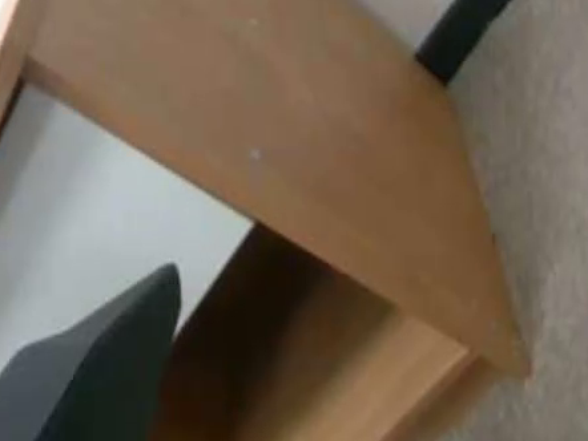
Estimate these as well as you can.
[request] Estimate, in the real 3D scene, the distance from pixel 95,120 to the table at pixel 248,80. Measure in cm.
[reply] 13.5 cm
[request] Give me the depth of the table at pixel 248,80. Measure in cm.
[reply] 48.6 cm
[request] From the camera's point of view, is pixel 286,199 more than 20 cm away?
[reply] Yes
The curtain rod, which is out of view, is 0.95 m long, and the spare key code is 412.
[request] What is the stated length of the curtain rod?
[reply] 0.95 m
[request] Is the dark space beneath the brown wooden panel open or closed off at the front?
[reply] Open
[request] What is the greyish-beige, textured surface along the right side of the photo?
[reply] Carpet
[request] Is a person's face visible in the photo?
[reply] No, there is no face visible in the photo.
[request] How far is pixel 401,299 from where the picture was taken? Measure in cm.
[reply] 48.7 cm
